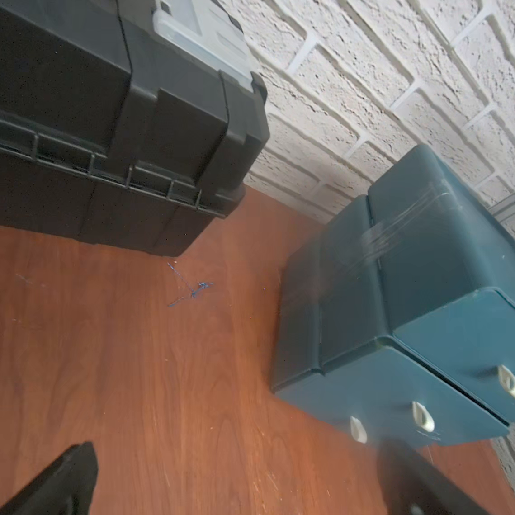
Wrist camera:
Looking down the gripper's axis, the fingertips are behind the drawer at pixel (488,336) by 11.3 centimeters.
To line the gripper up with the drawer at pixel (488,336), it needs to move 17.7 centimeters right.
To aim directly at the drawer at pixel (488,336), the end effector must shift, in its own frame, down.
